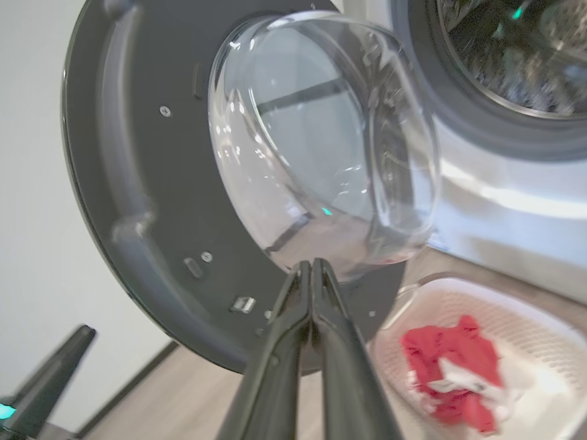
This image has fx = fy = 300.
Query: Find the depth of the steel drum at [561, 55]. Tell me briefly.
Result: Somewhere near 27.9 centimetres.
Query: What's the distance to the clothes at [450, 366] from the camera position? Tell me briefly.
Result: 45.1 centimetres, roughly.
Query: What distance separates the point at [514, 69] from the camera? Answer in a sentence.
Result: I'd estimate 32.6 centimetres.
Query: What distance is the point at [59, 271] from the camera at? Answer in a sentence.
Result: The depth is 77.4 centimetres.
